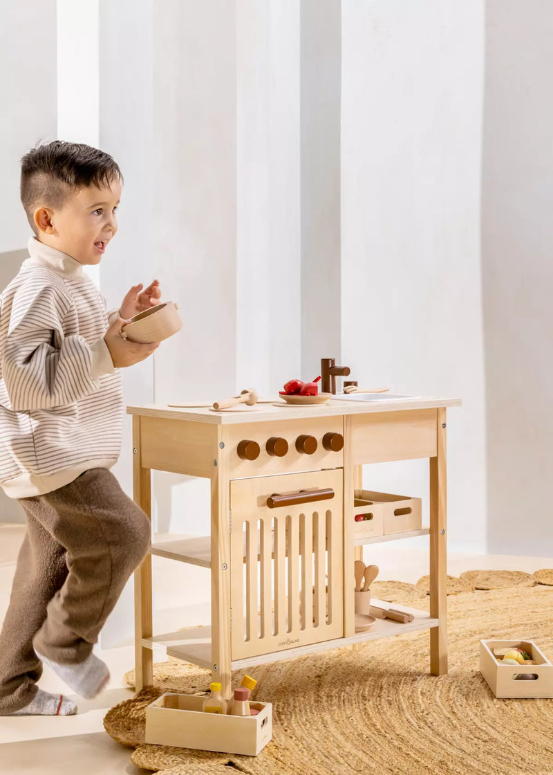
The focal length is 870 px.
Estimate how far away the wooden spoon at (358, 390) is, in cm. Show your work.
Edge pixels: (342, 389), (388, 388)
True size across the line of sight: about 12.7 cm
Size in the image = sqrt((388 - 342)^2 + (389 - 388)^2) = 46 px
Distance = focal length * true size / size in the image = 870 * 12.7 / 46 = 240.2 cm
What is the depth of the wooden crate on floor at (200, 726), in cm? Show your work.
Edge pixels: (145, 717), (272, 731)
True size across the line of sight: about 25.6 cm
Size in the image = sqrt((272 - 145)^2 + (731 - 717)^2) = 128 px
Distance = focal length * true size / size in the image = 870 * 25.6 / 128 = 174.0 cm
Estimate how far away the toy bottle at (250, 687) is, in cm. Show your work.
Edge pixels: (245, 674), (257, 713)
True size across the line of sight: about 8.7 cm
Size in the image = sqrt((257 - 245)^2 + (713 - 674)^2) = 41 px
Distance = focal length * true size / size in the image = 870 * 8.7 / 41 = 184.6 cm
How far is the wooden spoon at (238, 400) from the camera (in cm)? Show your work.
Edge pixels: (212, 404), (258, 397)
True size across the line of sight: about 10.5 cm
Size in the image = sqrt((258 - 212)^2 + (404 - 397)^2) = 47 px
Distance = focal length * true size / size in the image = 870 * 10.5 / 47 = 194.4 cm
